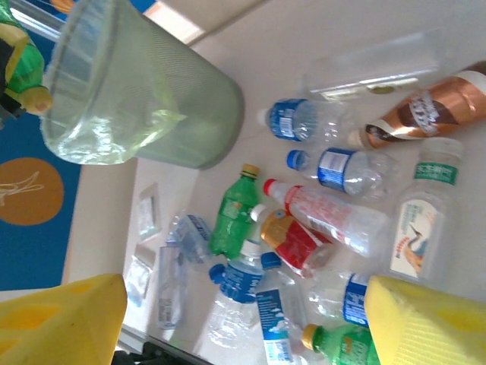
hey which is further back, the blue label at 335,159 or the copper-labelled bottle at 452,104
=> The blue label.
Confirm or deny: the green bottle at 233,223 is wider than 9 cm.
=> Nope.
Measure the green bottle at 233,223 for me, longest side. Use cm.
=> 16 cm.
